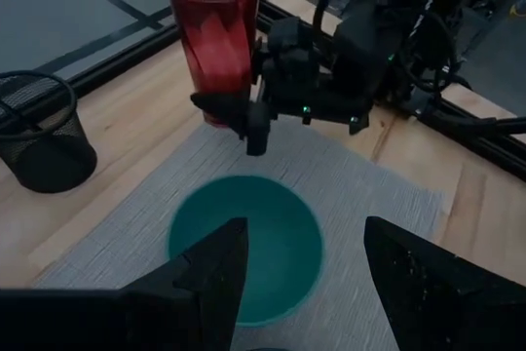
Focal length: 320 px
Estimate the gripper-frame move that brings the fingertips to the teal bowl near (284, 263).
left by 0.9 cm; down by 15.3 cm; forward by 20.1 cm
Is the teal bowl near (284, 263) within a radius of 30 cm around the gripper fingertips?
yes
